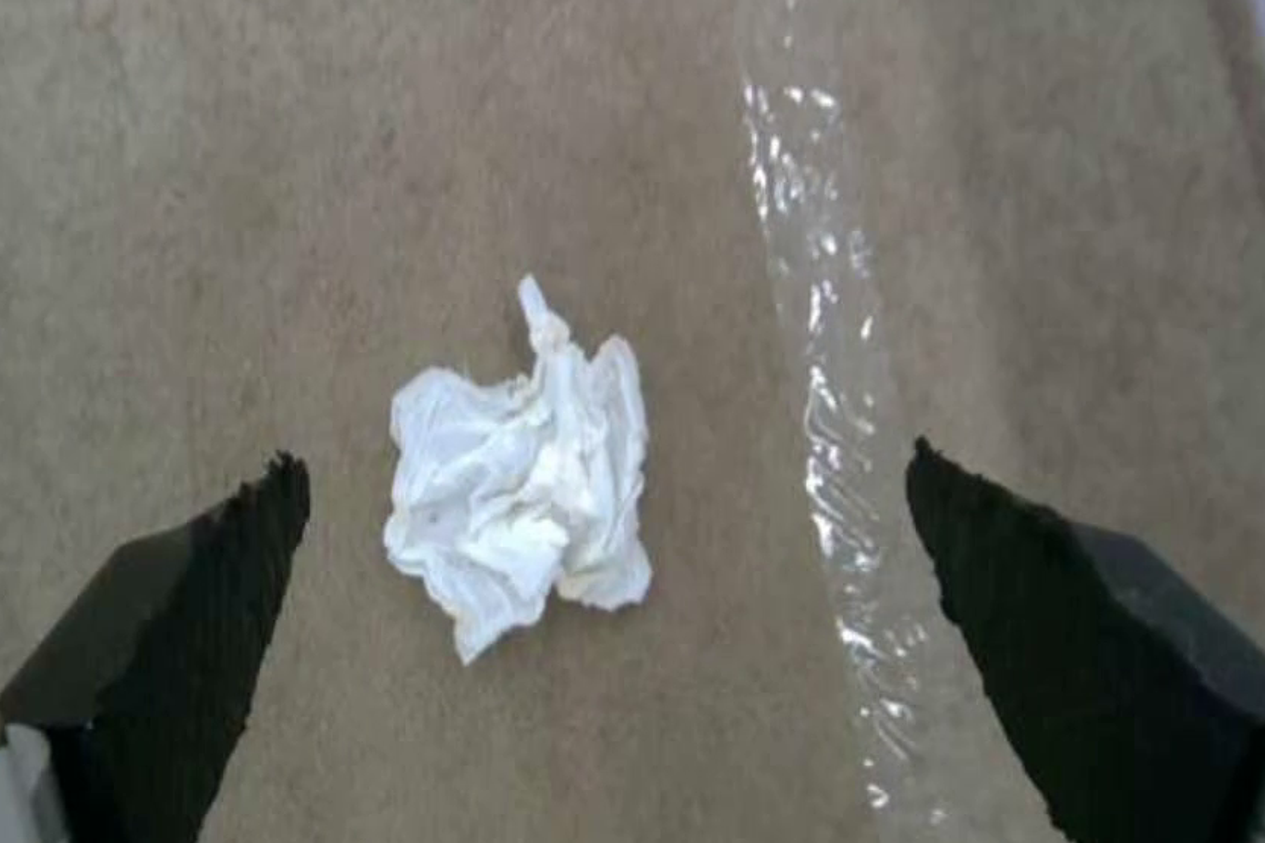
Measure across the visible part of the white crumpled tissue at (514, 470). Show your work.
Actual size ≈ 9.7 cm
Opposite edges: (393, 474), (643, 466)
Apparent size = √((643 - 393)² + (474 - 466)²) = 250 px
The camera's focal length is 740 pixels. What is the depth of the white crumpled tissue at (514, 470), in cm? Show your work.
Depth = focal length · actual size / apparent size = 740 · 9.7 / 250 = 28.7 cm
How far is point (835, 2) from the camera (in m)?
0.343
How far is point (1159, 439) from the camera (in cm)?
32.7
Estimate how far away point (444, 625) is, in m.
0.293
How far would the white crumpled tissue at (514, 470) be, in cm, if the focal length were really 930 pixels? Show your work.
Depth = focal length · actual size / apparent size = 930 · 9.7 / 250 = 36.1 cm
